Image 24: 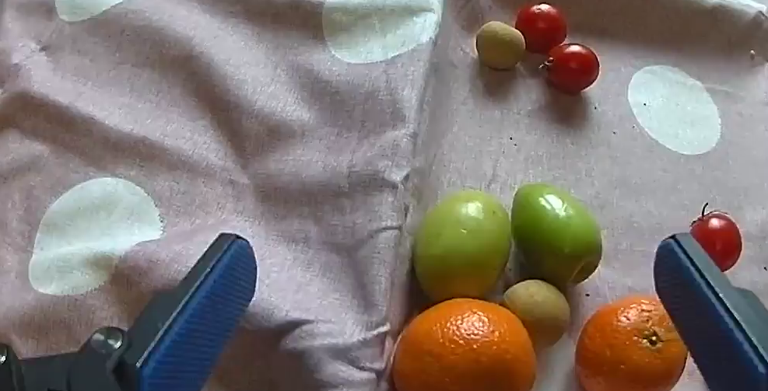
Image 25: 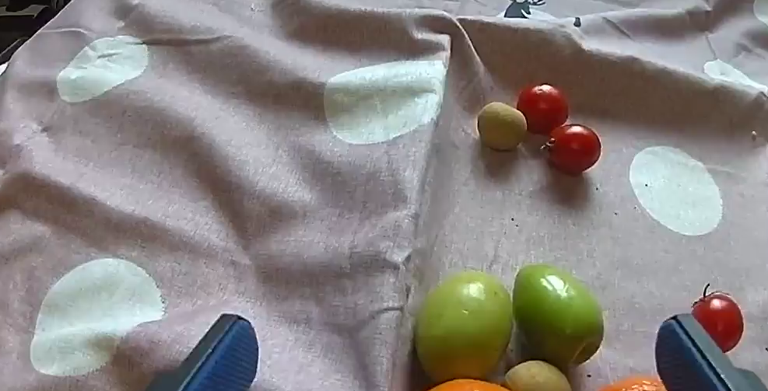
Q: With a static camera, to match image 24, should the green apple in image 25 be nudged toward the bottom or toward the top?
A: toward the top
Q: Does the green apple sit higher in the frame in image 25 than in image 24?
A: no
